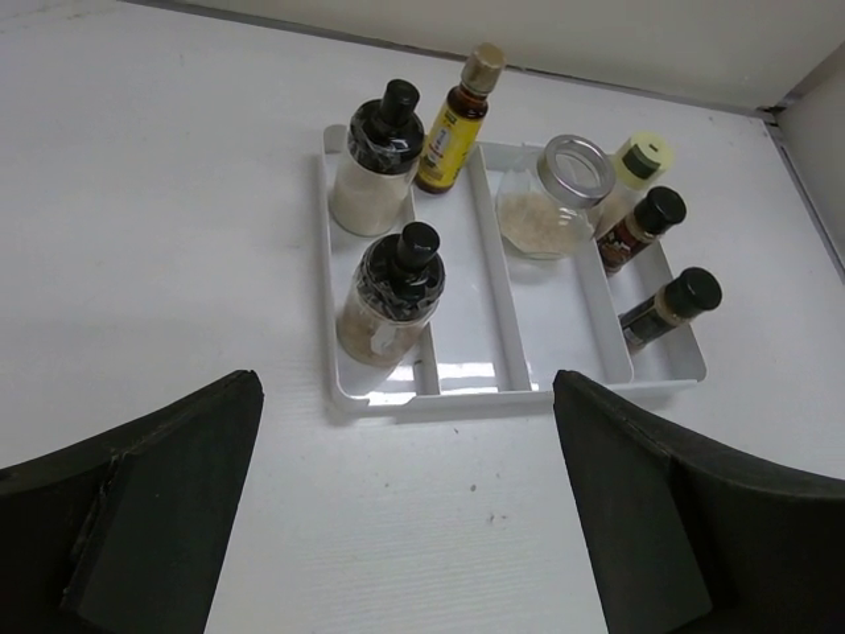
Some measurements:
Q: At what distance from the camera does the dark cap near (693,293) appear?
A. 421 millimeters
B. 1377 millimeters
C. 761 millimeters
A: A
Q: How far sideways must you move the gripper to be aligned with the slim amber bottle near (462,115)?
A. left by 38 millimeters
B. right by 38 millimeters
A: B
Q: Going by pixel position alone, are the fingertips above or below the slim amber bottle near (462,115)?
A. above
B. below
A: B
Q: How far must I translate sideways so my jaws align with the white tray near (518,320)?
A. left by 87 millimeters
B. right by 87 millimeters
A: B
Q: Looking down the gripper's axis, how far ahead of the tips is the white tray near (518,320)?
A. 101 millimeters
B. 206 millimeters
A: B
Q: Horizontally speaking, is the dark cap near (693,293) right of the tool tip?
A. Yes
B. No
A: A
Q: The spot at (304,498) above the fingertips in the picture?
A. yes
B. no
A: B
